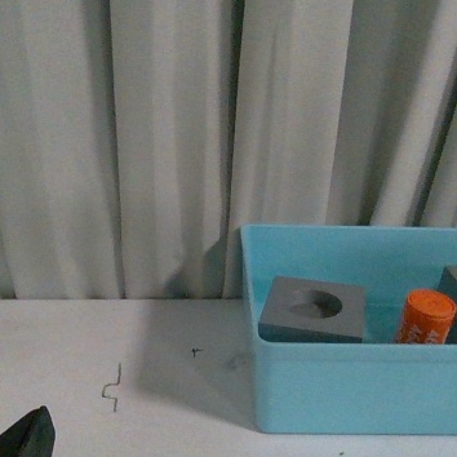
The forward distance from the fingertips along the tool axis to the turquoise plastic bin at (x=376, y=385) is 251 mm.
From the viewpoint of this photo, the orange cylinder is 446 mm away.
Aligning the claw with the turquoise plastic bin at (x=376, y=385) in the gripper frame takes 130 mm to the right and 195 mm down.
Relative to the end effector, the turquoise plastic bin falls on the right.
